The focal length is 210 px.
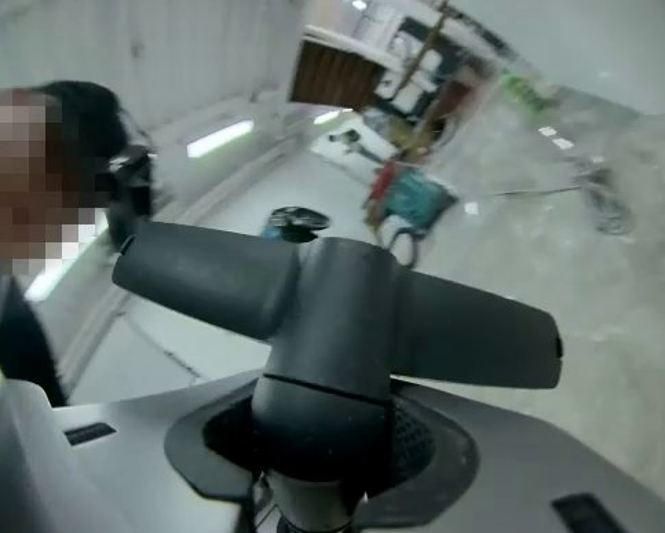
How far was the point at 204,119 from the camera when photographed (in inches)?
86.03

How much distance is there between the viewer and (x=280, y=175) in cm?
414.9

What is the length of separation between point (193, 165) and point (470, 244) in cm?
346.9

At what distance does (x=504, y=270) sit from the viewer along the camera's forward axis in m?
0.50

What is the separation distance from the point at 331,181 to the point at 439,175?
11.028 feet

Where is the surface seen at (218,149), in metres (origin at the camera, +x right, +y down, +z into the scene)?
(-1.808, -1.887, 2.812)

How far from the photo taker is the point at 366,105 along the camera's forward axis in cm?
361.5

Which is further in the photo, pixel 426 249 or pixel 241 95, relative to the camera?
pixel 241 95

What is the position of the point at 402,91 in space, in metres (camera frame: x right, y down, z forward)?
(1.286, -3.137, 3.021)

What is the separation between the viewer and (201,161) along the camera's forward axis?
266.4 cm

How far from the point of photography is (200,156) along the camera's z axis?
101.31 inches

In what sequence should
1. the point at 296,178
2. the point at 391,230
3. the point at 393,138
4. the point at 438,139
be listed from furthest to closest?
the point at 296,178, the point at 393,138, the point at 438,139, the point at 391,230

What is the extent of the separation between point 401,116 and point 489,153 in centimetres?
346.2

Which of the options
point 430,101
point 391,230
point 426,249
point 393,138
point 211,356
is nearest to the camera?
point 426,249

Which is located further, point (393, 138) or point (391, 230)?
point (393, 138)

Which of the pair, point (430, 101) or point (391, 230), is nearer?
point (391, 230)

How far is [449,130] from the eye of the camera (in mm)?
1797

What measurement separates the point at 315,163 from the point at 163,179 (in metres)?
3.39

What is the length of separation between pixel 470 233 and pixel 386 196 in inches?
21.75

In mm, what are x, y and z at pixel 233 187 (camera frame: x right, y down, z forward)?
(-1761, -1415, 3371)

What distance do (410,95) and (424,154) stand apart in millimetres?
1486

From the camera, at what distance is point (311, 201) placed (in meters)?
4.07

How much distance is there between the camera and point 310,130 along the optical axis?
500.1 centimetres
